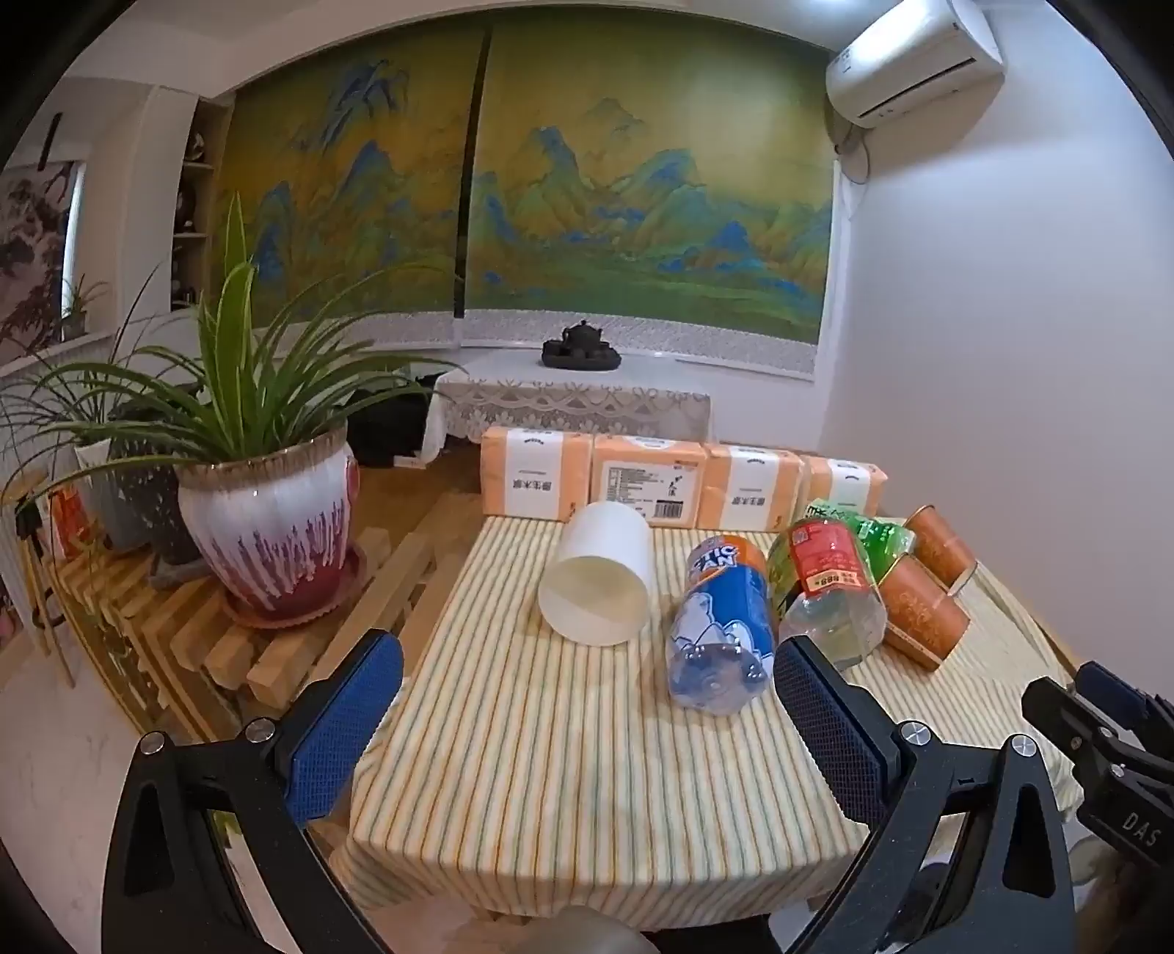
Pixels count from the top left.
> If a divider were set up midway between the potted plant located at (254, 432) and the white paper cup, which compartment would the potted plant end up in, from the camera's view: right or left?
left
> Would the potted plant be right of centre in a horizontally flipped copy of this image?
yes
